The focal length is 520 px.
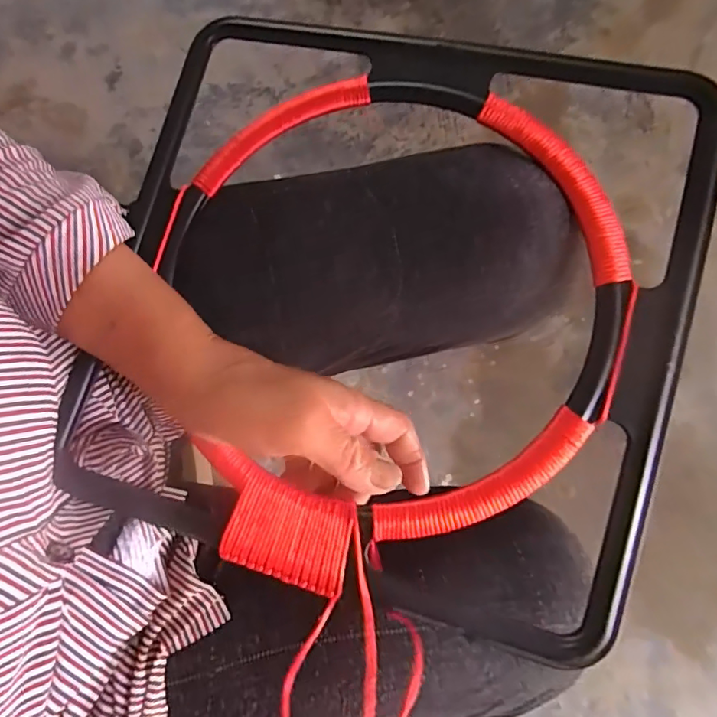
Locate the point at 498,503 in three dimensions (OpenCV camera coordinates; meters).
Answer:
(0.071, 0.075, 0.295)

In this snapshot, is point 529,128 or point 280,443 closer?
point 280,443

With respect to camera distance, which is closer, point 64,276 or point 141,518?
point 64,276

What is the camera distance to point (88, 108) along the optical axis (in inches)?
30.32

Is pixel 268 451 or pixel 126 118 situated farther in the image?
pixel 126 118

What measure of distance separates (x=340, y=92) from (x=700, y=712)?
0.867 m

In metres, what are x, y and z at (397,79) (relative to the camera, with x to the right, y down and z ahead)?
(0.022, -0.174, 0.315)

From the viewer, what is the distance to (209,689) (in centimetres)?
31.2

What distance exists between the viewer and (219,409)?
9.46 inches

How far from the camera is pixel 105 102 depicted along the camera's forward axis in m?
0.776

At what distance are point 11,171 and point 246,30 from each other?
0.180m

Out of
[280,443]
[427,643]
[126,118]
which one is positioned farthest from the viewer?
[126,118]

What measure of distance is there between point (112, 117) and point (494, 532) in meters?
0.802

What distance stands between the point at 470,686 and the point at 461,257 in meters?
0.262

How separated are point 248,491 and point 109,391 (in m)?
0.111

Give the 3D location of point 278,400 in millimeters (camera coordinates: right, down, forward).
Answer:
(-40, 19, 243)

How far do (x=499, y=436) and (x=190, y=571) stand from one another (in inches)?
21.62

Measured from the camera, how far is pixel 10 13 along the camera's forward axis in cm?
78.2

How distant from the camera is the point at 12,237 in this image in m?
0.246

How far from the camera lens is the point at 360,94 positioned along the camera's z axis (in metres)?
0.315

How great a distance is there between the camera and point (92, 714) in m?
0.293

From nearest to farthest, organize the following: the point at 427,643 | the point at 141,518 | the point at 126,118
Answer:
the point at 141,518 → the point at 427,643 → the point at 126,118

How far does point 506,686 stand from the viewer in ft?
1.155
